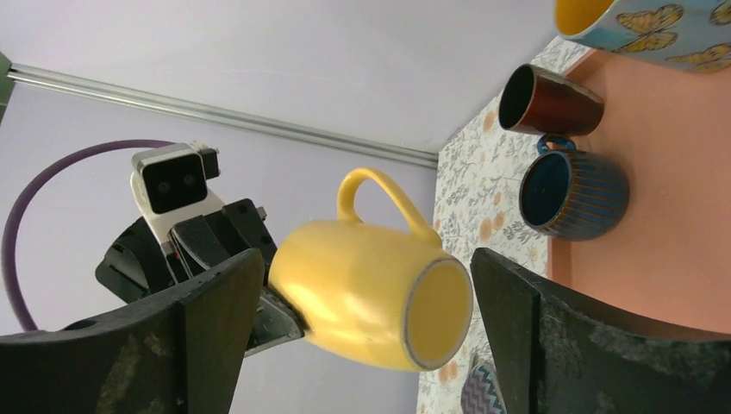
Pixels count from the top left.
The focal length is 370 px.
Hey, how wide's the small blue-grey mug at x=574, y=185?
Something like 9.3 centimeters.
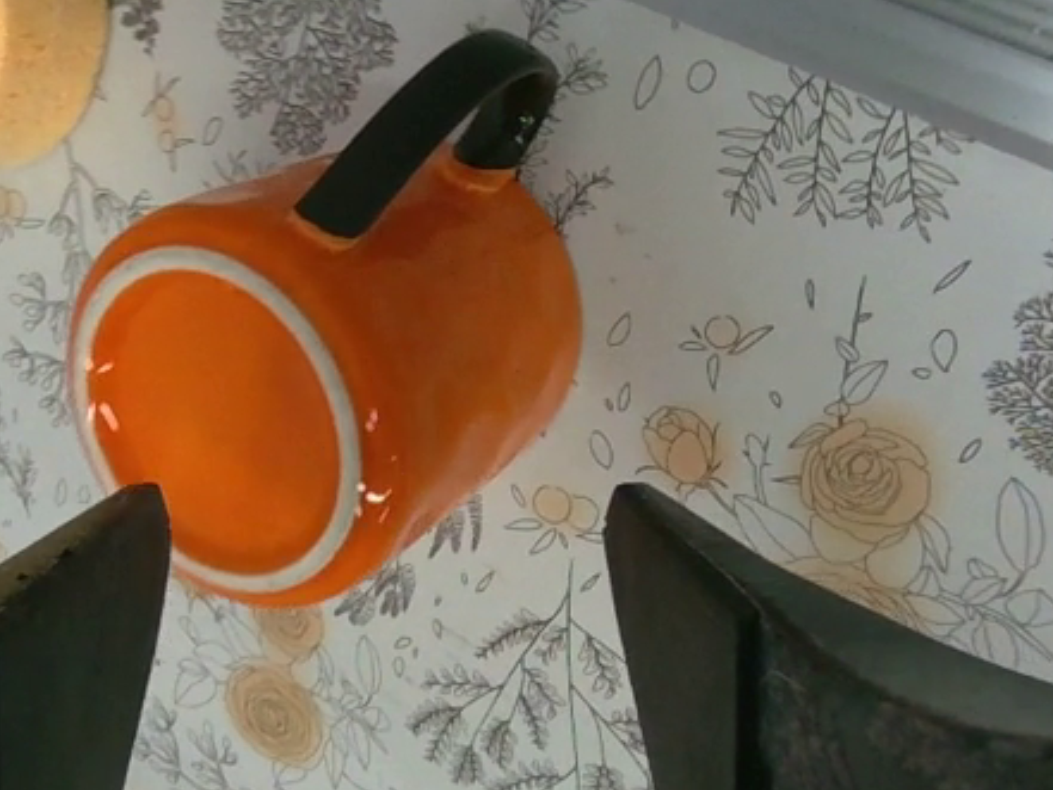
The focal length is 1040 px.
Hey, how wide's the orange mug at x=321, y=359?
Something like 7.2 centimeters.
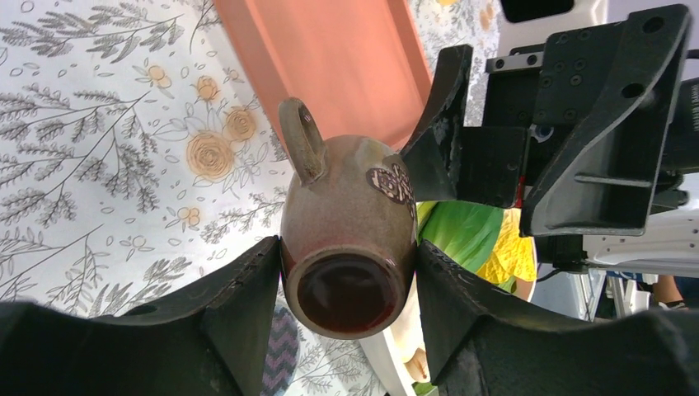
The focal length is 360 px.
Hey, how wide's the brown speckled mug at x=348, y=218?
Something like 5.2 centimeters.
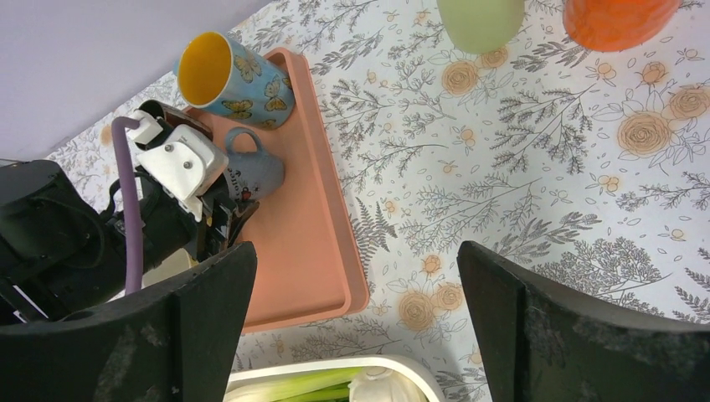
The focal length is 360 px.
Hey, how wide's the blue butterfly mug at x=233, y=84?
Something like 7.7 centimeters.
